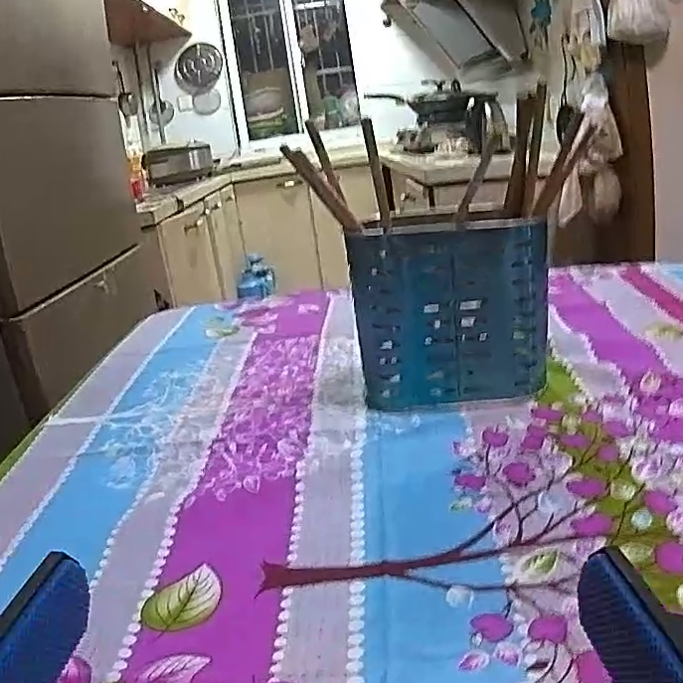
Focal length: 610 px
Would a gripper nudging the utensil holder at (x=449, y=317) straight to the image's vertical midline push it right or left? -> left
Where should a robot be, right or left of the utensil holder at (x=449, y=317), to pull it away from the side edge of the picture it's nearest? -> left
